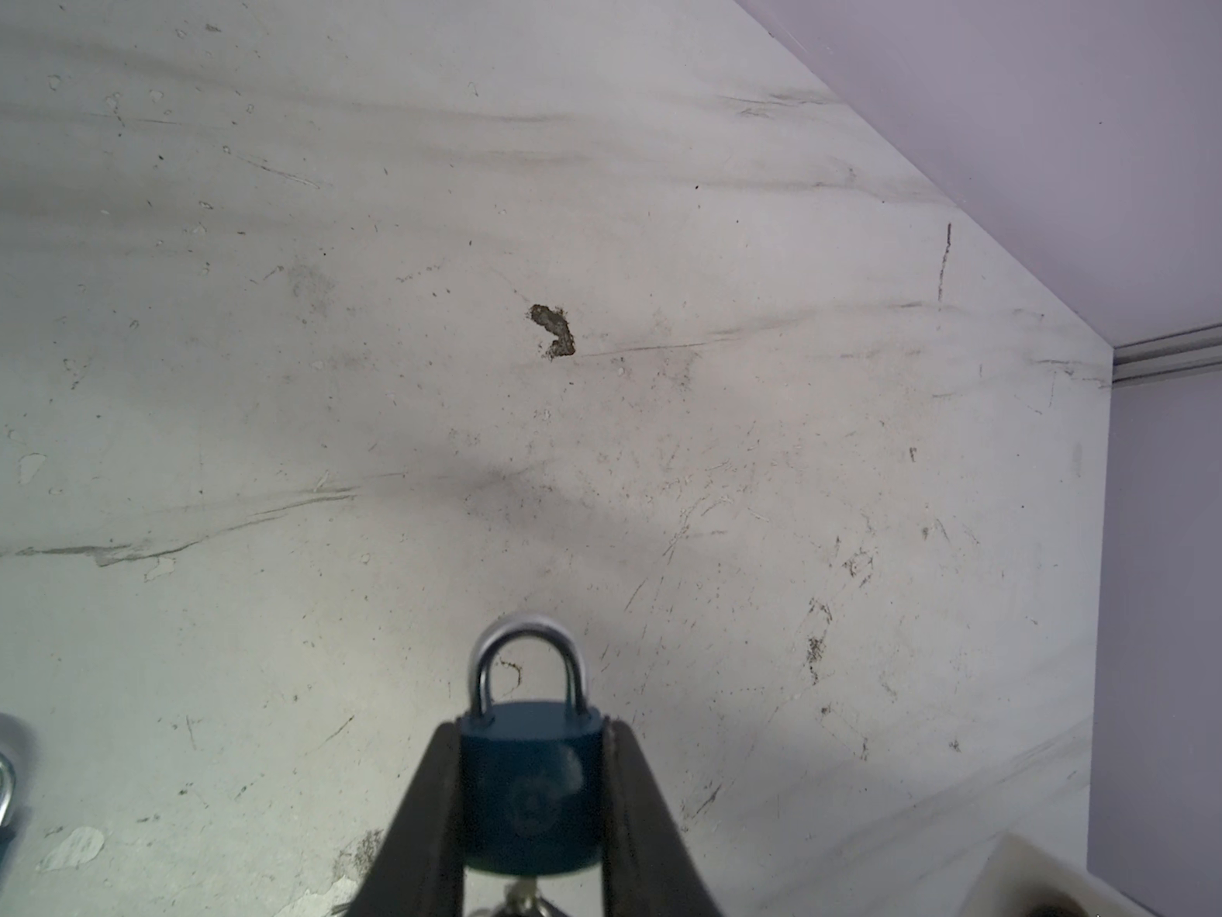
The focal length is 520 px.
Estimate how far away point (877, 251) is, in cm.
40.1
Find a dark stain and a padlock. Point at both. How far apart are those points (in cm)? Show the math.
Dark stain: pixel (551, 318), depth ≈ 28.5 cm
Padlock: pixel (530, 745), depth ≈ 8.2 cm
Gap across the image ≈ 11.3 cm
Depth gap = 28.5 - 8.2 = 20.3 cm
Straight-line distance = √(gap across the image² + depth gap²) = √(11.3² + 20.3²) = 23.2 cm
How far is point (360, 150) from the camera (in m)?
0.253
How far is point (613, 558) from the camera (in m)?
0.285
